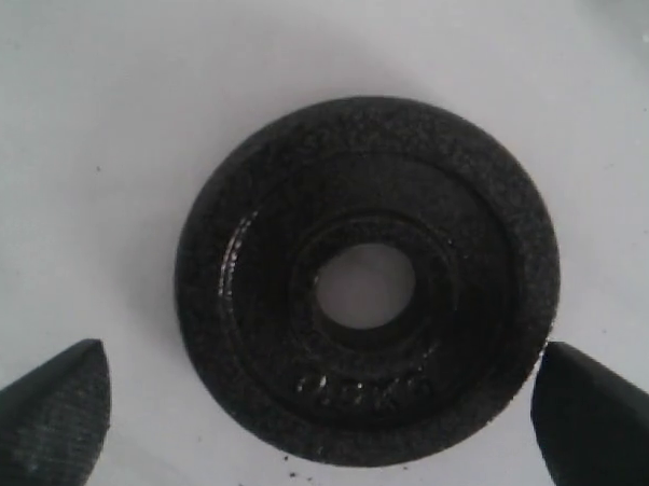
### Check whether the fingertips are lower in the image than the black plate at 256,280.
yes

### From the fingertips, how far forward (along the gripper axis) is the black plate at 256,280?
approx. 0.7 cm

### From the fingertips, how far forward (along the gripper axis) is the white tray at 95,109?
approx. 2.4 cm

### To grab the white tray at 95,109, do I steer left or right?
left

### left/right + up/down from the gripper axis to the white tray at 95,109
left: 5.3 cm, up: 5.6 cm

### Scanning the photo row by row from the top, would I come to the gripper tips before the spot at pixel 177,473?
yes

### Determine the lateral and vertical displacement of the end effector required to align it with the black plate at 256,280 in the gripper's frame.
left: 1.6 cm, up: 2.1 cm

